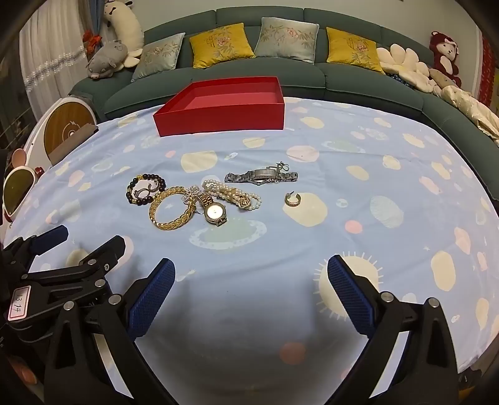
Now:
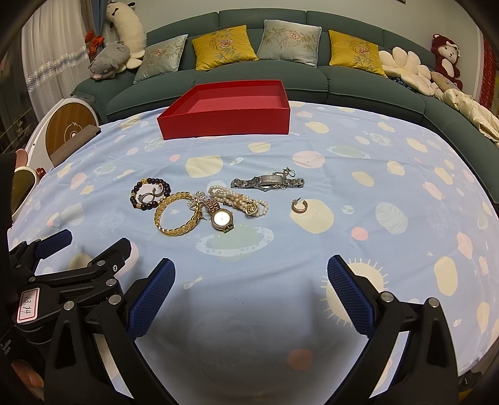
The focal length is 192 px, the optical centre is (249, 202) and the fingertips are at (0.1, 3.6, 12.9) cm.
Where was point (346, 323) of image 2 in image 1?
[340, 317]
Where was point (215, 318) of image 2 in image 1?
[206, 311]
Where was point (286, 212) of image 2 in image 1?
[279, 205]
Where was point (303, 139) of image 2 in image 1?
[298, 134]
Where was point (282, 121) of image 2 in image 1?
[277, 117]
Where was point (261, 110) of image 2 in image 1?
[256, 106]
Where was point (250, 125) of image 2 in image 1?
[245, 121]
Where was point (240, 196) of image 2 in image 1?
[233, 190]
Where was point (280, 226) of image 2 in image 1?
[273, 219]
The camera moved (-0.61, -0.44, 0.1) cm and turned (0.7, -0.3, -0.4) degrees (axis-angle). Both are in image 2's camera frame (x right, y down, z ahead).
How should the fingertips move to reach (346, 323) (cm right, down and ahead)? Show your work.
Match in image 1: (340, 317)
Lens distortion: too large to triangulate
Estimated depth ≈ 11.6 cm
Right of the camera ≈ 7.7 cm
Down from the camera ≈ 9.7 cm
From the fingertips = (right, down, depth) - fingertips = (7.7, 9.7, 11.6) - (0.1, 3.6, 12.9) = (7.6, 6.1, -1.3) cm
If I closed now, would that point be between the fingertips? no
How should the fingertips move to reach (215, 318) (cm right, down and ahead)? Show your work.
Match in image 1: (206, 311)
Lens distortion: too large to triangulate
Estimated depth ≈ 13.0 cm
Right of the camera ≈ -2.8 cm
Down from the camera ≈ 9.3 cm
From the fingertips = (right, down, depth) - fingertips = (-2.8, 9.3, 13.0) - (0.1, 3.6, 12.9) = (-2.9, 5.7, 0.1) cm
If I closed now, would that point be between the fingertips? no
